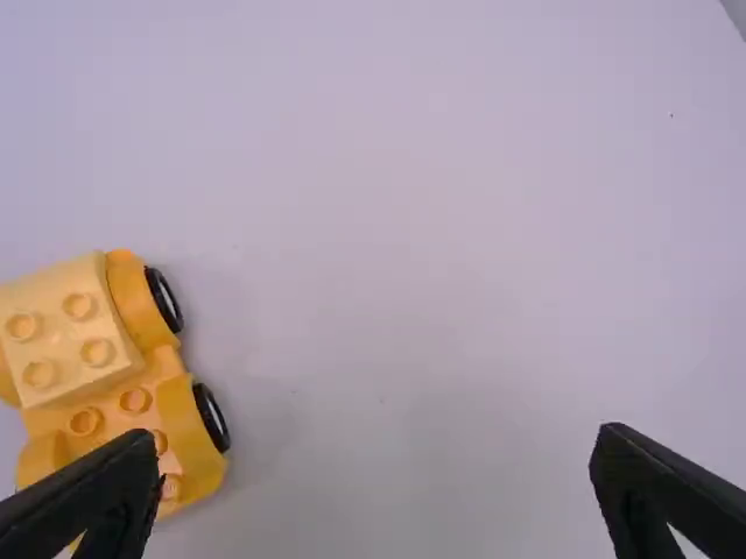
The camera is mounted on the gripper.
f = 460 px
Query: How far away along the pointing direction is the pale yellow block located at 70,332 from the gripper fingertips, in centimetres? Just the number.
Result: 5.2
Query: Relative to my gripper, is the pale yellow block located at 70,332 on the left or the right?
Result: left
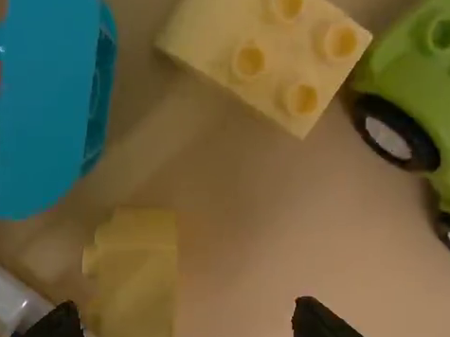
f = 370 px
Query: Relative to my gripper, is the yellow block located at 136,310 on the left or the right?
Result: left
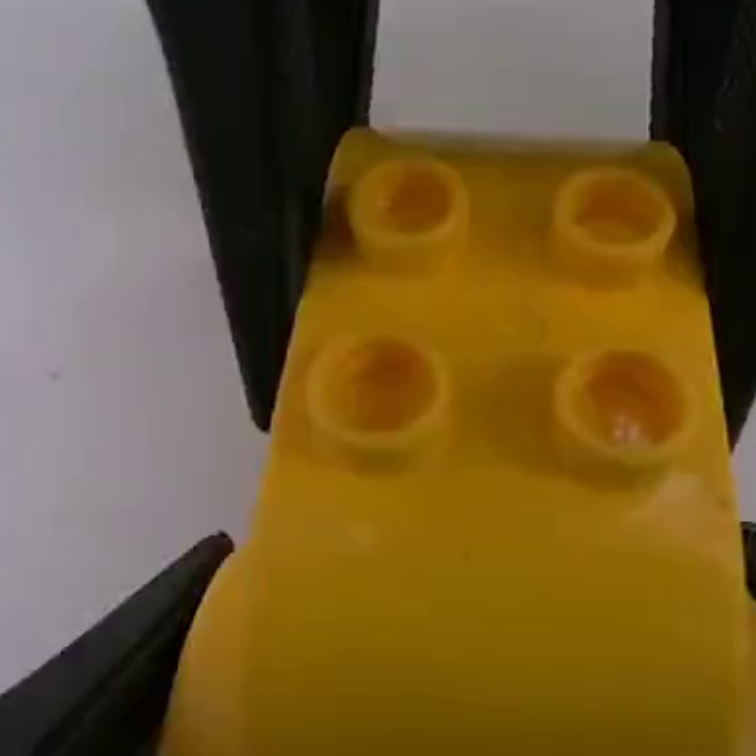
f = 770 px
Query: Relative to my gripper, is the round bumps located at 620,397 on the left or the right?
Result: right
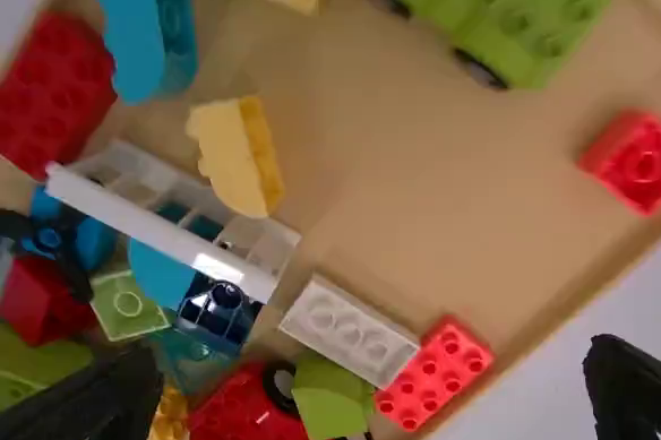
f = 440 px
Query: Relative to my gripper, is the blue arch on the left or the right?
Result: left
